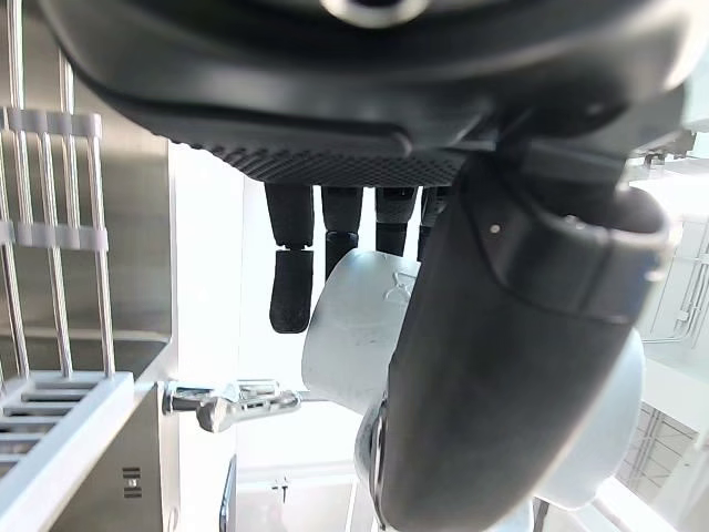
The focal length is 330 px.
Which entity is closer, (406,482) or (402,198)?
(406,482)

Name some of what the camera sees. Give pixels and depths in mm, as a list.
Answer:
- cup (351, 325): 122 mm

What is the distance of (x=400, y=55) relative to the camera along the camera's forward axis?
3.8 cm

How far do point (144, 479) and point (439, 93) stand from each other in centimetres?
52.1

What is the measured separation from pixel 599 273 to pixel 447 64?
0.111 ft

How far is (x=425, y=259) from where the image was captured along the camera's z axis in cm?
6.3

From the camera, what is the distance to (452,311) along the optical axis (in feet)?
0.186

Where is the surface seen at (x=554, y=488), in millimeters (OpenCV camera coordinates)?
(60, 68, 108)

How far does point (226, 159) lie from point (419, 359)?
0.197 ft

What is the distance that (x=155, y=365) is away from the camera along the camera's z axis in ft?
1.230

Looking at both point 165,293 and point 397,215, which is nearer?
point 397,215

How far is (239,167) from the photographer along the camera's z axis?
0.268ft

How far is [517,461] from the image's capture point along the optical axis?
0.060 meters

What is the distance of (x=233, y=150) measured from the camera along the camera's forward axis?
0.203 ft

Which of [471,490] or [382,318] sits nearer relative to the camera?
[471,490]

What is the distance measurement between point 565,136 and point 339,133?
32mm

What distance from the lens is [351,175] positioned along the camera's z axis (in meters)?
0.086

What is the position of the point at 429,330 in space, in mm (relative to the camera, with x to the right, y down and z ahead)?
(11, 9, 61)
